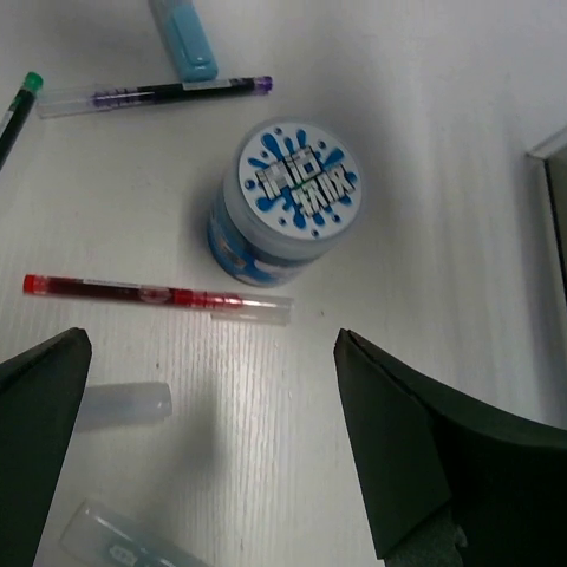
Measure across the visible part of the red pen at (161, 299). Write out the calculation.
Actual size ≈ 14.0 cm
Edges: (23, 286), (289, 311)
Size in pixels = √((289 − 23)² + (311 − 286)²) = 267 px
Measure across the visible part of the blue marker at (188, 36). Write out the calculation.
Actual size ≈ 2.4 cm
Edges: (167, 45), (203, 31)
Size in pixels = √((203 − 167)² + (45 − 31)²) = 39 px
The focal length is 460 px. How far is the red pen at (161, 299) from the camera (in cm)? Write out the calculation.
Depth = focal length × actual size ÷ size in pixels = 460 × 14.0 ÷ 267 = 24.1 cm
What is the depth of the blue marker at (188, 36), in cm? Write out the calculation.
Depth = focal length × actual size ÷ size in pixels = 460 × 2.4 ÷ 39 = 28.3 cm
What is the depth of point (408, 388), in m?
0.098
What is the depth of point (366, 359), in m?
0.121
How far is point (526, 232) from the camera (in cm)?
31.4
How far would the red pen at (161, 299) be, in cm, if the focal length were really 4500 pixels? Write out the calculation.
Depth = focal length × actual size ÷ size in pixels = 4500 × 14.0 ÷ 267 = 236.0 cm
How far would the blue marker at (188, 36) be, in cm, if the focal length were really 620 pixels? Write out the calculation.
Depth = focal length × actual size ÷ size in pixels = 620 × 2.4 ÷ 39 = 38.2 cm
